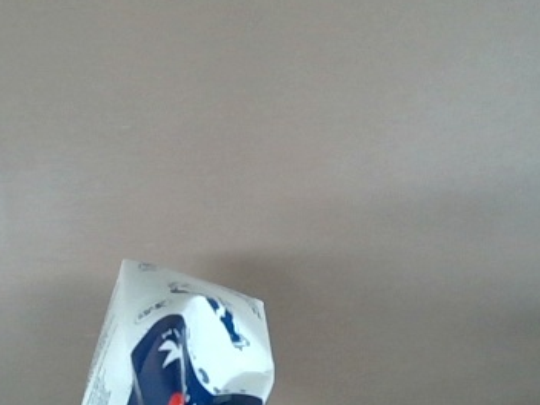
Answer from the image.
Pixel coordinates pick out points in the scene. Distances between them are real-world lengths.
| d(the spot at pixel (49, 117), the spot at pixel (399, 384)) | 29.2 centimetres. |
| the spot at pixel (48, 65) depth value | 38.3 centimetres. |
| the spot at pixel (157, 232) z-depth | 38.8 centimetres. |
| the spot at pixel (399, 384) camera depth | 40.1 centimetres. |
